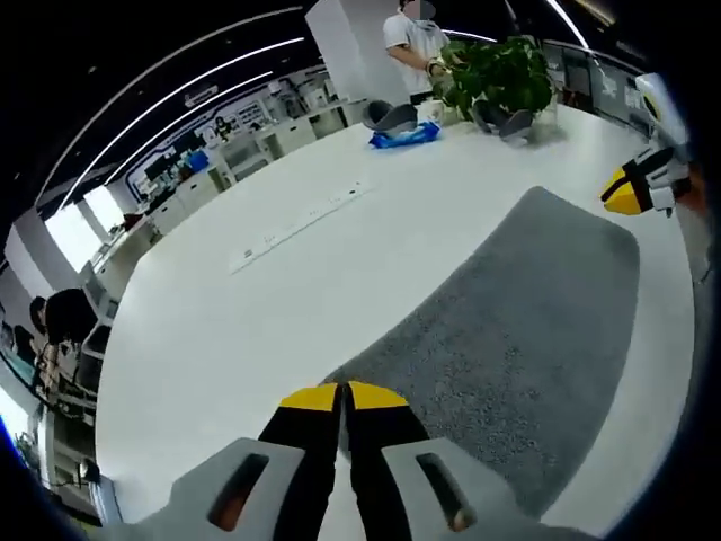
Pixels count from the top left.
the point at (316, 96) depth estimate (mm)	2758
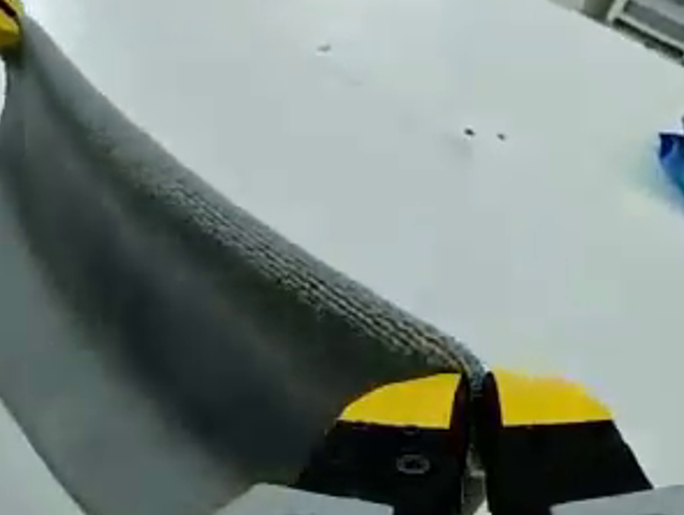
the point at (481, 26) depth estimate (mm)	637
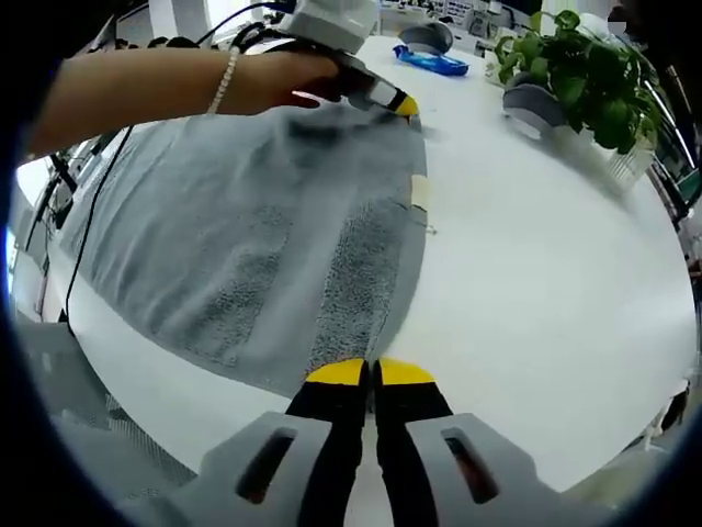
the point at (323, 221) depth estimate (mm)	164
